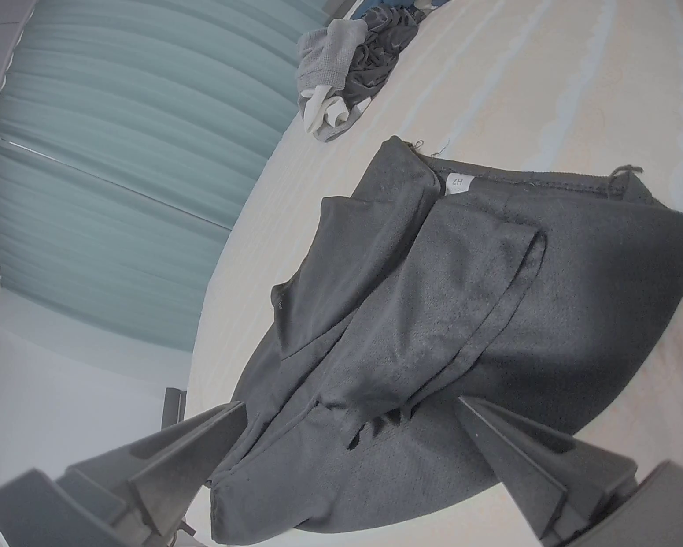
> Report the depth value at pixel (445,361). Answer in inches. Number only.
3.6
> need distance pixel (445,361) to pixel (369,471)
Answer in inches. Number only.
3.0
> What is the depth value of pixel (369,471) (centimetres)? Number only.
9.9
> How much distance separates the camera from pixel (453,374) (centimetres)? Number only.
8.8
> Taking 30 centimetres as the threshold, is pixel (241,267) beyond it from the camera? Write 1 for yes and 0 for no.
1
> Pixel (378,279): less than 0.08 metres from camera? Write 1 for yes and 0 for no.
0
